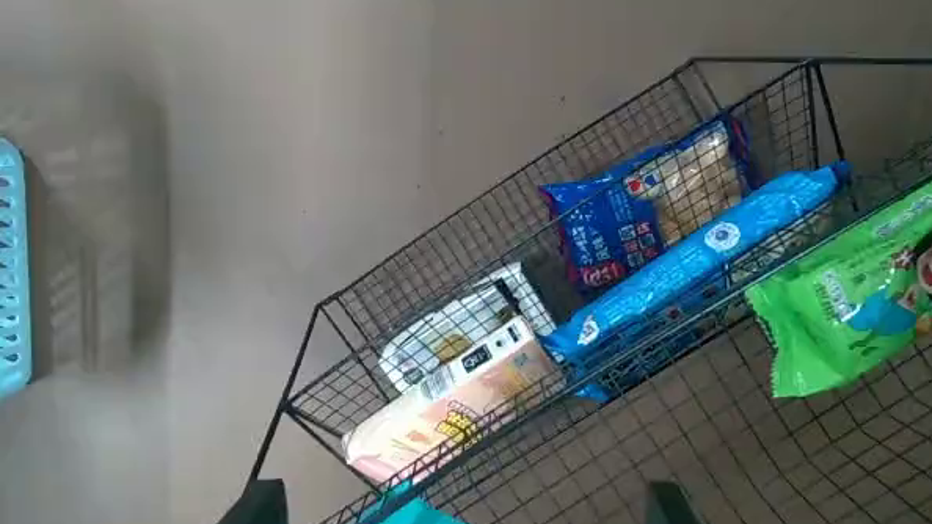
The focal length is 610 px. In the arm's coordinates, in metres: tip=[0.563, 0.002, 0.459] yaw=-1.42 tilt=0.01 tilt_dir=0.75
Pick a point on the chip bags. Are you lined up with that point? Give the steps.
Chip bags: at (637, 217)
Spot straight below the gripper: (499, 288)
Gap right in the image ≈ 0.124 m
Gap up in the image ≈ 0.063 m
Image right, in the arm's axes = (cos(yaw), sin(yaw)) = (cos(-1.42), sin(-1.42)) = (0.150, -0.989)
Image up, in the arm's axes = (-sin(yaw), cos(yaw)) = (0.989, 0.150)
Move = gap right * image right + gap up * image up = 0.124 * (0.150, -0.989) + 0.063 * (0.989, 0.150) = (0.081, -0.113) m
New position = tip + move = (0.563, 0.002) + (0.081, -0.113) = (0.644, -0.111) m
Distance to move = sqrt(0.081^2 + (-0.113)^2) = 0.139 m
Lined up (within 0.02 m)? 0.139 >= 0.02, so no
